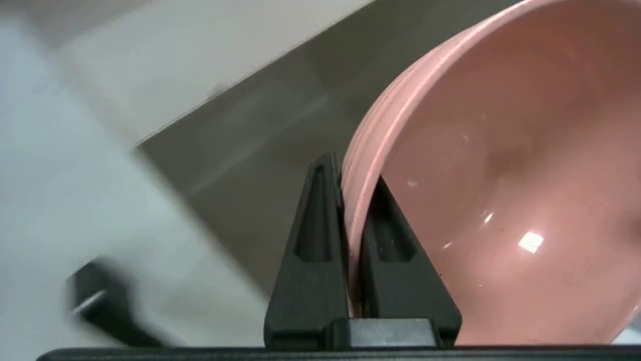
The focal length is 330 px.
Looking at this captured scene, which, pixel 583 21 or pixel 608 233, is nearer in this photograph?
pixel 583 21

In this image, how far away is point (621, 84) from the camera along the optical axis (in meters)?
0.132

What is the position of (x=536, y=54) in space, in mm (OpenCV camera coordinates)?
(83, -50, 126)

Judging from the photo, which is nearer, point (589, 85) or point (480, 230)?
point (589, 85)

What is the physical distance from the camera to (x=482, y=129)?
0.151 meters

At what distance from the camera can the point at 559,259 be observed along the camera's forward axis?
0.525ft

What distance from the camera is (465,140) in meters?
0.151

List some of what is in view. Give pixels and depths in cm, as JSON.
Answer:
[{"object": "pink bowl", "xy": [501, 201], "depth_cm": 16.6}]

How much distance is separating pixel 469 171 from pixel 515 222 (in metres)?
0.037

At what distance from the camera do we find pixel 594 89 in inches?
5.31

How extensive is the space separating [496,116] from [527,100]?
0.014 metres

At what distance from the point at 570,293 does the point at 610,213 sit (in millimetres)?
42

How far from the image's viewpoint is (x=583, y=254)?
0.157m

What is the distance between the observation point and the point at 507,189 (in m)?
0.164

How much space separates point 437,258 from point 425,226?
0.020 metres

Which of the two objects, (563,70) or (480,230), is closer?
(563,70)

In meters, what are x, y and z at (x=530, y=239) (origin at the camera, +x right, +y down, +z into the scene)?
(0.106, 0.027, 0.165)

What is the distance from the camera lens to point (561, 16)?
10.8 centimetres
